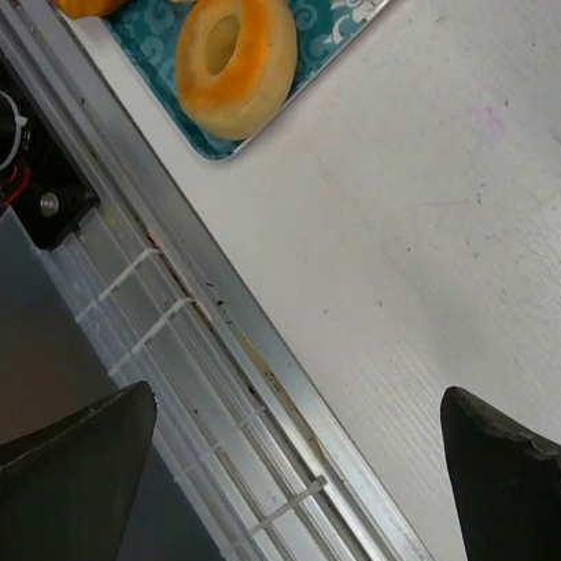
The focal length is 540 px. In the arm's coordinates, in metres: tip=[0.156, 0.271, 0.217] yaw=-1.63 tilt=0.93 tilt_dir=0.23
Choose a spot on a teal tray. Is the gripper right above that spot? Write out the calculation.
Teal tray: at (146, 28)
Going straight down, the gripper lands at: (423, 362)
Error right in the picture ≈ -0.204 m
Error up in the picture ≈ 0.243 m
Picture right, in the arm's axes = (cos(yaw), sin(yaw)) = (cos(-1.63), sin(-1.63)) = (-0.059, -0.998)
Picture up, in the arm's axes = (-sin(yaw), cos(yaw)) = (0.998, -0.059)
Move = error right × picture right + error up × picture up = -0.204 × (-0.059, -0.998) + 0.243 × (0.998, -0.059) = (0.255, 0.189) m
Goal = tip + move = (0.156, 0.271) + (0.255, 0.189) = (0.411, 0.460) m
Distance to move = √(0.255² + 0.189²) = 0.317 m
Lined up (within 0.02 m)? 0.317 ≥ 0.02, so no
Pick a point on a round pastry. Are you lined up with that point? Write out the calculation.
Round pastry: at (237, 44)
Going straight down, the gripper lands at: (423, 362)
Error right in the picture ≈ -0.103 m
Error up in the picture ≈ 0.191 m
Picture right, in the arm's axes = (cos(yaw), sin(yaw)) = (cos(-1.63), sin(-1.63)) = (-0.059, -0.998)
Picture up, in the arm's axes = (-sin(yaw), cos(yaw)) = (0.998, -0.059)
Move = error right × picture right + error up × picture up = -0.103 × (-0.059, -0.998) + 0.191 × (0.998, -0.059) = (0.197, 0.092) m
Goal = tip + move = (0.156, 0.271) + (0.197, 0.092) = (0.353, 0.363) m
Distance to move = √(0.197² + 0.092²) = 0.217 m
Lined up (within 0.02 m)? 0.217 ≥ 0.02, so no
